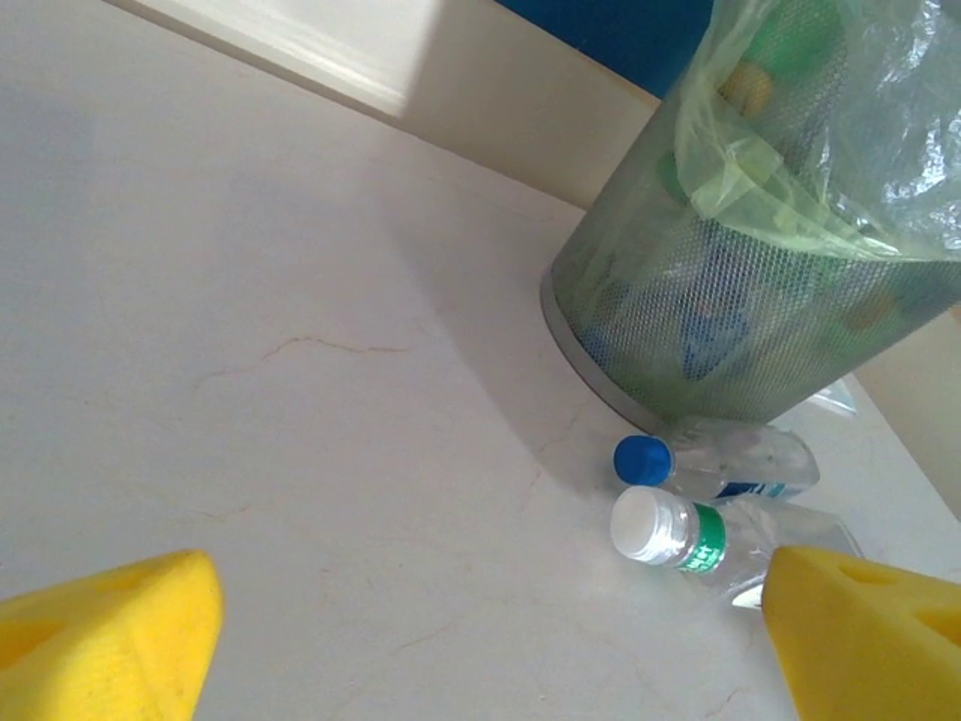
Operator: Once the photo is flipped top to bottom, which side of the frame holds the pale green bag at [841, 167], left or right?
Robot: right
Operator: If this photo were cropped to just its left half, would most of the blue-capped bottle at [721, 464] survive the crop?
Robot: no
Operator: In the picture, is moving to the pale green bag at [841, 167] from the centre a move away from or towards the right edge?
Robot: towards
